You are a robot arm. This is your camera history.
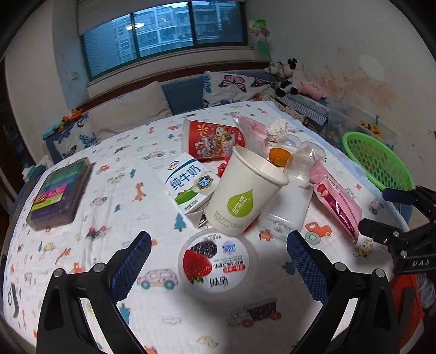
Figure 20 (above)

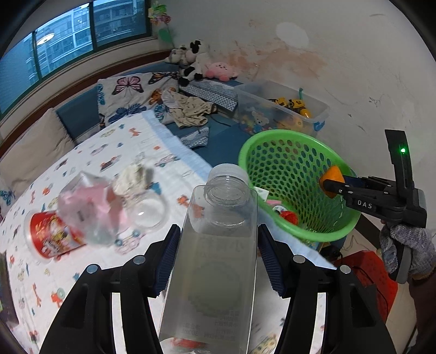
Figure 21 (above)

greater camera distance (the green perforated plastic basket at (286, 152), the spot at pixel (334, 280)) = the green perforated plastic basket at (286, 152)
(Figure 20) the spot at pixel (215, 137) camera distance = 28.8 centimeters
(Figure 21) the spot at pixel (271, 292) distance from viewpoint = 16.7 centimeters
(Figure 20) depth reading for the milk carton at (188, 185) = 22.1 centimeters
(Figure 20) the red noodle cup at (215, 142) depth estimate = 29.0 centimeters
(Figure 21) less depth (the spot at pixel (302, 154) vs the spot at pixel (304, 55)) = the spot at pixel (302, 154)
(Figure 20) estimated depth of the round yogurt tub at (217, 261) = 17.1 centimeters
